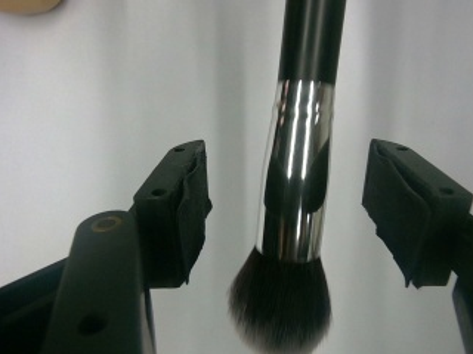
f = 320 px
(1) In pixel coordinates with the origin at the top-left and y increasing downward, which has the smaller y value: the chrome ferrule seen at column 297, row 145 or the makeup brush seen at column 278, row 301?
Solution: The chrome ferrule
(2) Pulling a blind down over this picture from the top, which disappears first: the makeup brush seen at column 278, row 301 or the chrome ferrule seen at column 297, row 145?
Solution: The chrome ferrule
